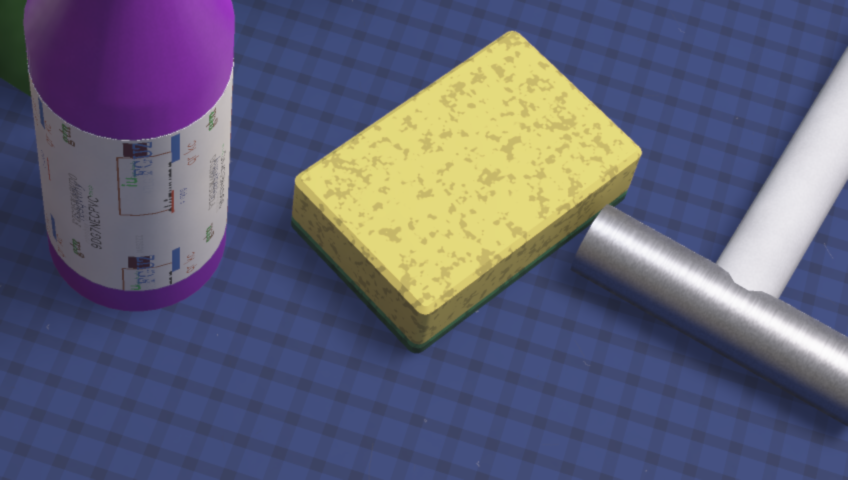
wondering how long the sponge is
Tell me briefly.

Roughly 10.9 centimeters.

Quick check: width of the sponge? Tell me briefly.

Something like 7.3 centimeters.

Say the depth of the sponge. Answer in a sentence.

That's 67.3 centimeters.

